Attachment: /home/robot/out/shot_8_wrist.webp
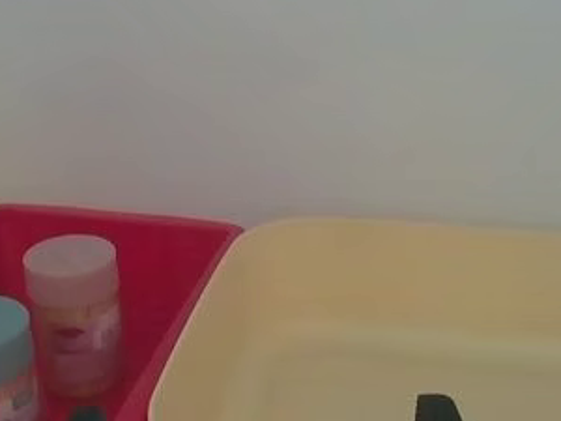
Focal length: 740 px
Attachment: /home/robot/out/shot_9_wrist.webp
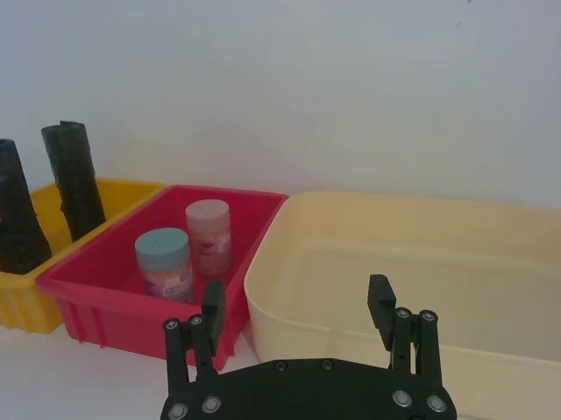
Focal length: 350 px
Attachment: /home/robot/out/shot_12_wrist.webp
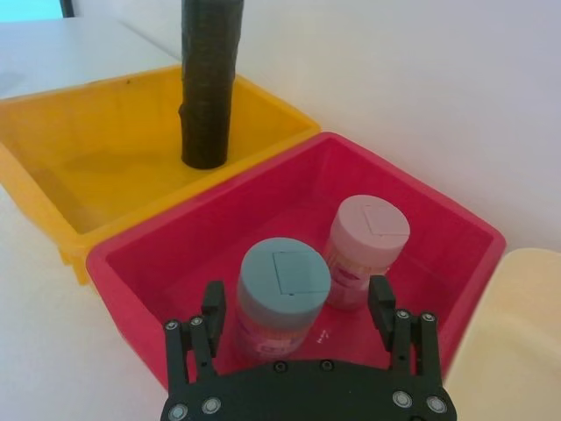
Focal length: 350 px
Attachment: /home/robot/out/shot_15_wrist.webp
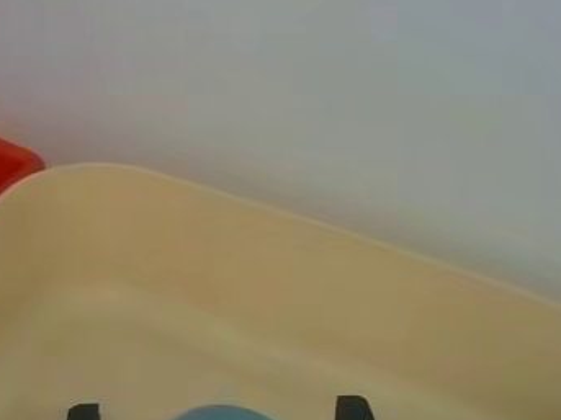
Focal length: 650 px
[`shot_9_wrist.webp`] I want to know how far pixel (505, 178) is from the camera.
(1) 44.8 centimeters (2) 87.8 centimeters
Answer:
1
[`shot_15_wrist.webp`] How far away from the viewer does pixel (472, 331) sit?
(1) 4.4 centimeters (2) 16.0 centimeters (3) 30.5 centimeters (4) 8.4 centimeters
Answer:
3
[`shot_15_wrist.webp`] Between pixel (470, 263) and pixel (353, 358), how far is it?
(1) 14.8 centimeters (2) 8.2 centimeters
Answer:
2
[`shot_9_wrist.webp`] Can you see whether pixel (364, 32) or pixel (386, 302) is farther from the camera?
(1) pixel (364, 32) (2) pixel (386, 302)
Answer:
1
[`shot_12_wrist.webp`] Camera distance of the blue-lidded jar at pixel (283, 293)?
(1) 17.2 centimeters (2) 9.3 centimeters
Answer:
1
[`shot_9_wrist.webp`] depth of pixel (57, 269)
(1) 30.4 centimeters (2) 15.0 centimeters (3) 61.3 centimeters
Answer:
1
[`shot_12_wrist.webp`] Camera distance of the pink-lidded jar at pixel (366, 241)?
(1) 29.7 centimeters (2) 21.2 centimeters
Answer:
2
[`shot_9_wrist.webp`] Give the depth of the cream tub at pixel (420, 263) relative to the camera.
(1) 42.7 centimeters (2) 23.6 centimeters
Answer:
1
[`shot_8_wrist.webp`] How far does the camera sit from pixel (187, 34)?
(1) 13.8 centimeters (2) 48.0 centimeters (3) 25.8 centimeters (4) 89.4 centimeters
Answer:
2
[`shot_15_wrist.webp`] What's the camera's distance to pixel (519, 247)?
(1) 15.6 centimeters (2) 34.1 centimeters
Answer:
2
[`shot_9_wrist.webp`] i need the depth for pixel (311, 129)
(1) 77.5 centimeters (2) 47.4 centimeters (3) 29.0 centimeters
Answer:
2
